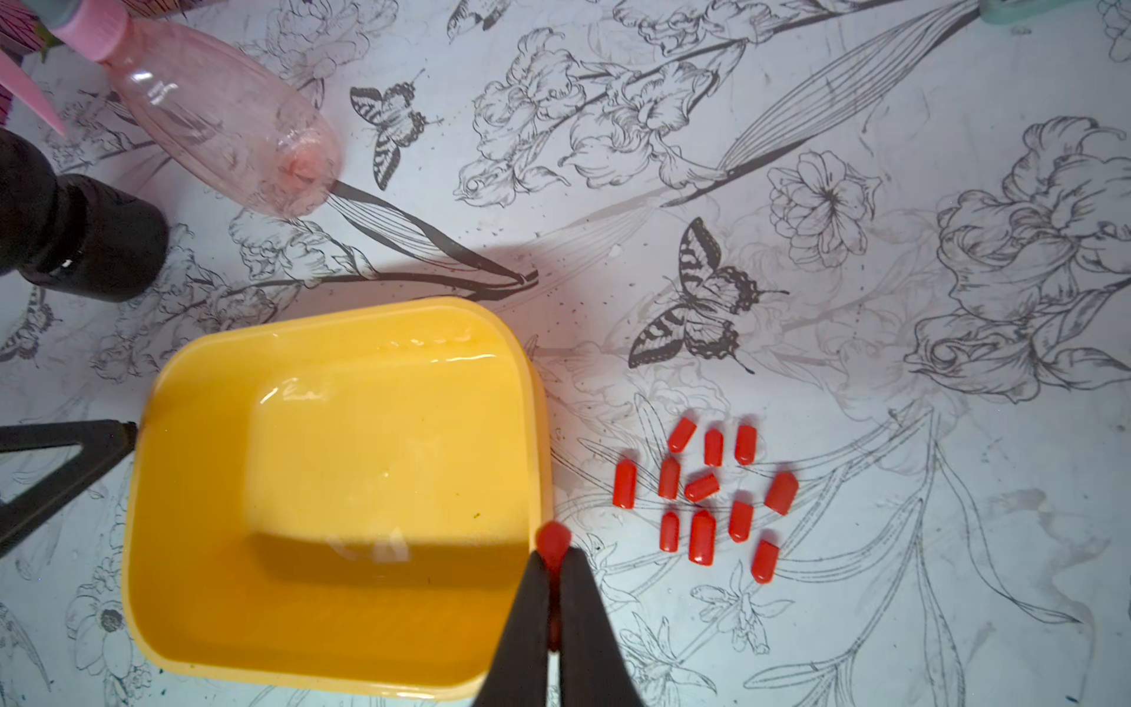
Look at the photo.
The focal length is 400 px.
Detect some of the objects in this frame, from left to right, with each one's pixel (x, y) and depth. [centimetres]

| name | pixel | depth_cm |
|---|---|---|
| pink transparent bottle | [230, 121] | 24.8 |
| yellow plastic container | [355, 501] | 26.2 |

